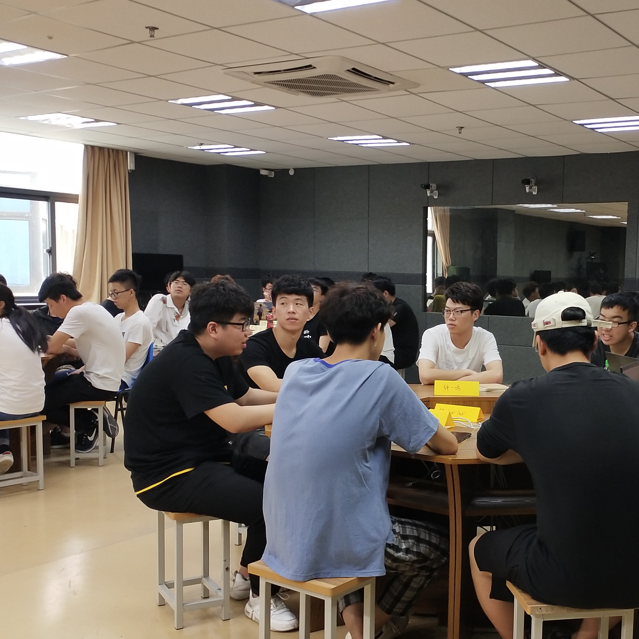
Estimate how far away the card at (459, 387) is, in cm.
475.0
